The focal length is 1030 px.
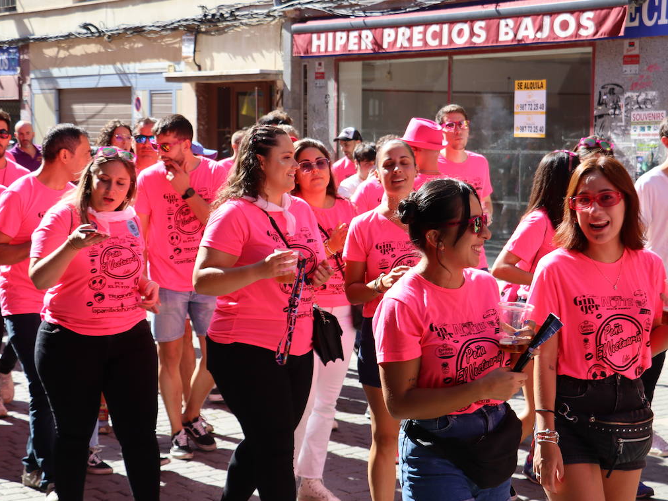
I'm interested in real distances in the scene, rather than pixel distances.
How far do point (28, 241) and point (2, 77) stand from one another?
2039 centimetres

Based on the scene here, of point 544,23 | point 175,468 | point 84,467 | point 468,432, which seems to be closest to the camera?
point 468,432

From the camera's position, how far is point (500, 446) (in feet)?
11.1

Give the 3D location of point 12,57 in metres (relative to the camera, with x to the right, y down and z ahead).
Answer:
(-7.47, -4.47, 24.22)

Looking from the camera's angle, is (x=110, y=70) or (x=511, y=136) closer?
(x=511, y=136)

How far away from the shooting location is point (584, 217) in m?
3.65

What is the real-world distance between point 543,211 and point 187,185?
248 cm

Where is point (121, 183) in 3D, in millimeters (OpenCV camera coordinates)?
(-1016, -321, 4959)

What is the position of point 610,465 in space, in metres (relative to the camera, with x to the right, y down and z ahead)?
(0.95, 0.74, 3.51)

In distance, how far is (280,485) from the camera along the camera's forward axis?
448 cm

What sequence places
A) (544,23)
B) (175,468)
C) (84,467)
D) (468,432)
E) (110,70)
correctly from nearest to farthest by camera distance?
1. (468,432)
2. (84,467)
3. (175,468)
4. (544,23)
5. (110,70)

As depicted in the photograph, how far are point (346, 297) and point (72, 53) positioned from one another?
18646 mm

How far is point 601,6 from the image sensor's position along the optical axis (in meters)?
12.0

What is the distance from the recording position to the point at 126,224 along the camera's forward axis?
505 centimetres

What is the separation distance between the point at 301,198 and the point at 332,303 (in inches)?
24.8

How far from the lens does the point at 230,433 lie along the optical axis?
7090 millimetres

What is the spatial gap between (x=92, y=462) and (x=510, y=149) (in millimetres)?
9284

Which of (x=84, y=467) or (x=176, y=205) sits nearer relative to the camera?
(x=84, y=467)

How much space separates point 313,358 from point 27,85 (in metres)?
20.7

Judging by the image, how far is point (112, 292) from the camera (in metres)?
4.90

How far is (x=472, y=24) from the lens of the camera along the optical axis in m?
14.0

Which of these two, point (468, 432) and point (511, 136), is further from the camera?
point (511, 136)

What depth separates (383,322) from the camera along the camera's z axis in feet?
11.1
